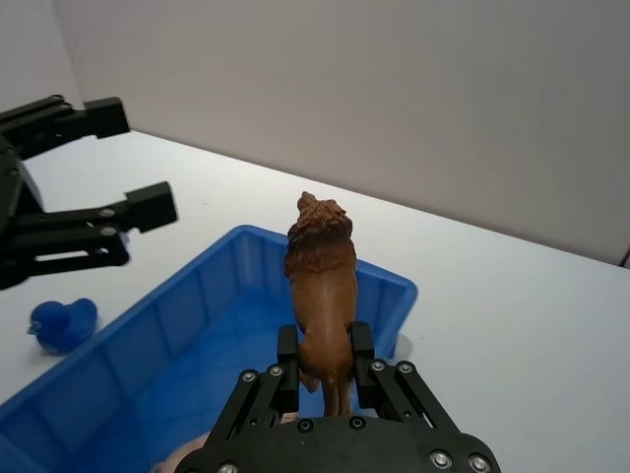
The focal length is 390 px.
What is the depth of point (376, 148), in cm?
52.7
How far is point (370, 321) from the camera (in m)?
0.343
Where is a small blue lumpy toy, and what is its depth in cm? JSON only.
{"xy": [62, 323], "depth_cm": 31.6}
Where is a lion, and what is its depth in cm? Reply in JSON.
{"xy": [320, 264], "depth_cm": 17.1}
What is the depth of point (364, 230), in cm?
49.4
